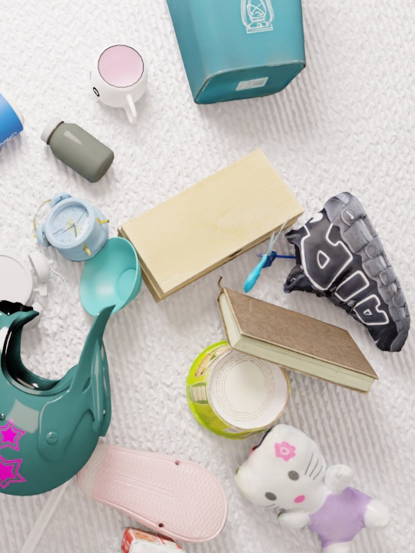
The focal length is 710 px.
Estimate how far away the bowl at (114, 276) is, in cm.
103.8
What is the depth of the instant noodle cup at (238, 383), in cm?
100.9
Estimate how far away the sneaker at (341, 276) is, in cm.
104.8
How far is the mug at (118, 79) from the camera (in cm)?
108.9
